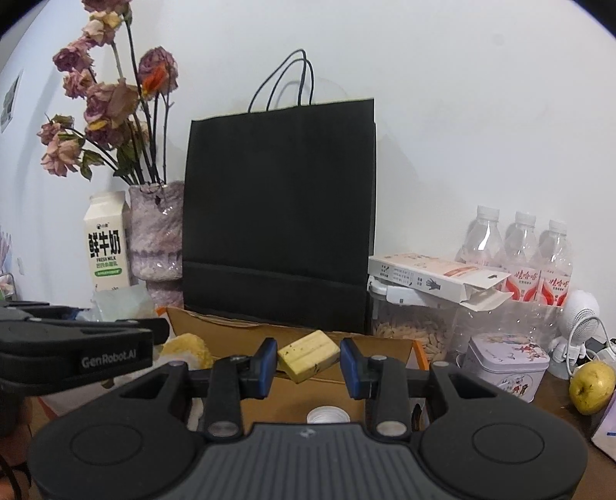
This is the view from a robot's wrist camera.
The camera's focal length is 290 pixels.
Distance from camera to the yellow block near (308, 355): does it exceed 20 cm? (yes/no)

No.

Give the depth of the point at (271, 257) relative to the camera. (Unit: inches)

13.2

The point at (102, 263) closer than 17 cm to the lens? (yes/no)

No.

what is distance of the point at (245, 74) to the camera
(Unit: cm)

38.7

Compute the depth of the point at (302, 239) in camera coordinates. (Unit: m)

0.317

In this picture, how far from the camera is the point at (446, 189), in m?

0.358

